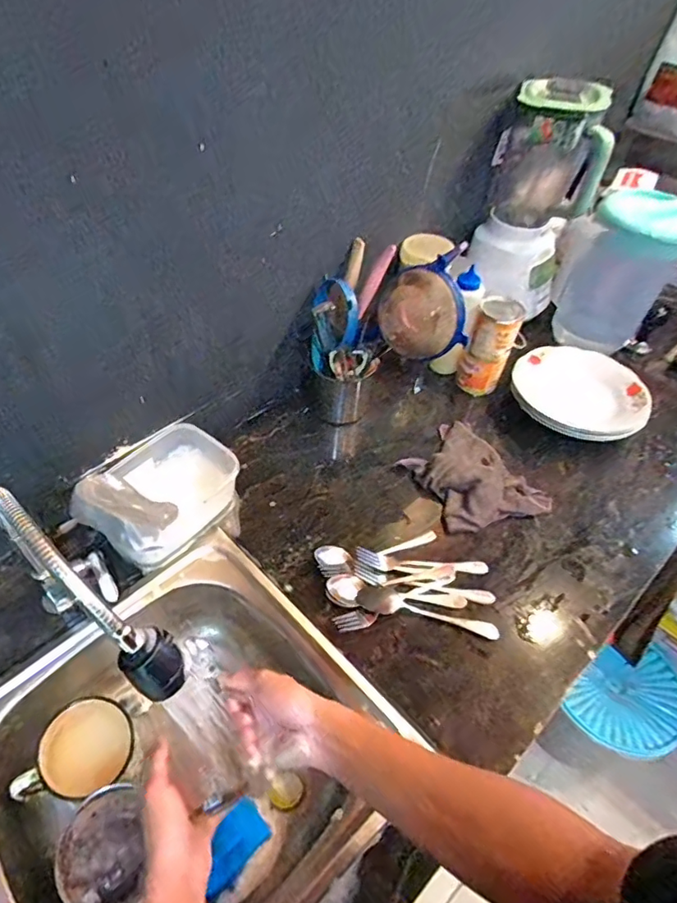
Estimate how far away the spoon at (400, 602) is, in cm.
68.8
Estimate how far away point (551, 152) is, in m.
0.857
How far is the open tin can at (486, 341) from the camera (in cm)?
91.7
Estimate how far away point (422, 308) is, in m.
0.716
